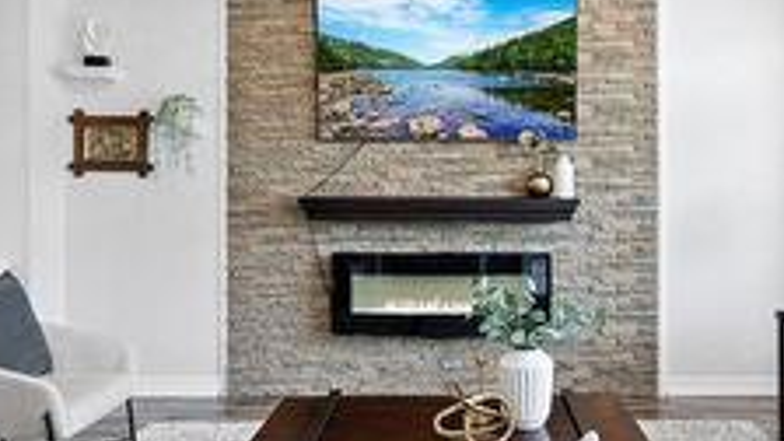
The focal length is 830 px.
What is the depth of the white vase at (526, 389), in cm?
260.0
